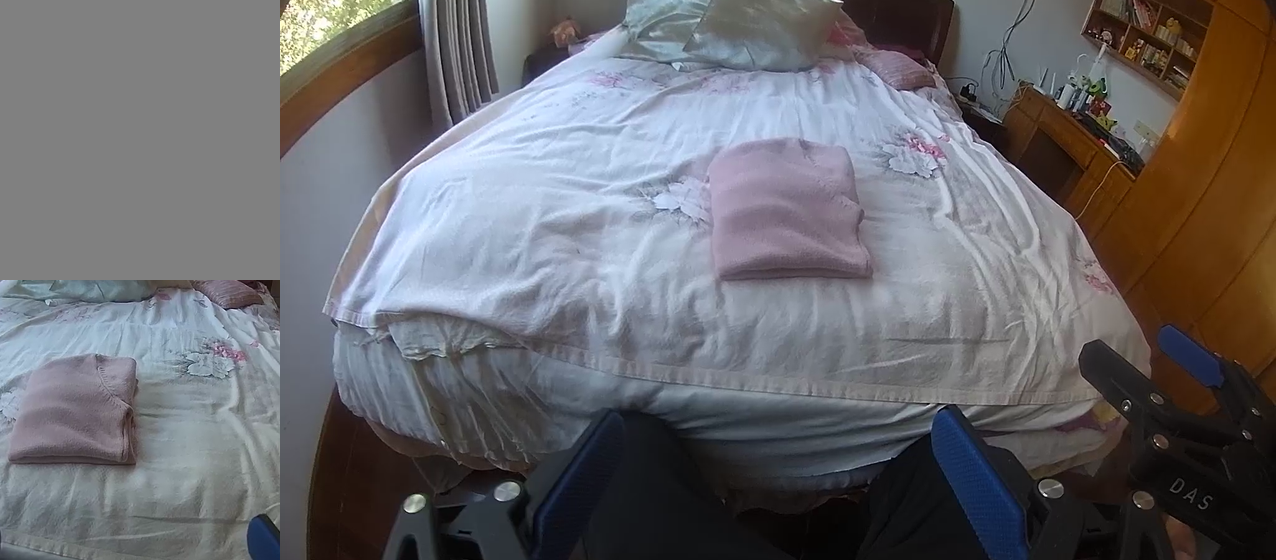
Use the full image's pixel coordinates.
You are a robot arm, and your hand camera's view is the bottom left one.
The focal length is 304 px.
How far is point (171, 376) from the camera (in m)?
0.742
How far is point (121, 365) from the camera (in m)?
0.631
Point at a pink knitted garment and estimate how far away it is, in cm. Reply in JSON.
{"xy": [78, 418], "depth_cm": 53.6}
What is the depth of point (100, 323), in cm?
97.1
